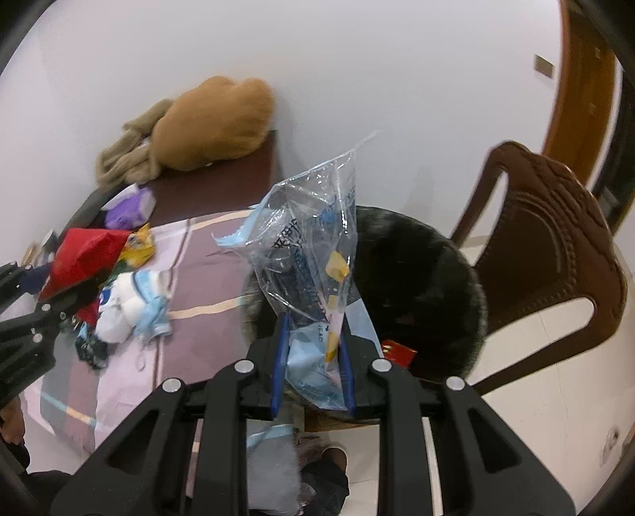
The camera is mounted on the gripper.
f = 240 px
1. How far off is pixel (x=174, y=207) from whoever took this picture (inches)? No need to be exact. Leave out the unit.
21
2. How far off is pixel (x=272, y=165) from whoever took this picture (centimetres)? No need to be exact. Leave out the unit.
60
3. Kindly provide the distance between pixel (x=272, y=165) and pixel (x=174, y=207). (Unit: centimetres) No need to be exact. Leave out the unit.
28
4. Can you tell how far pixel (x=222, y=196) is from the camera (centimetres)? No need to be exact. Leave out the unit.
53
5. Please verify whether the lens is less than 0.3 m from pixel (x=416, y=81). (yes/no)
No
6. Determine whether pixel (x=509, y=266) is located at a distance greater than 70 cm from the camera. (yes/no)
No
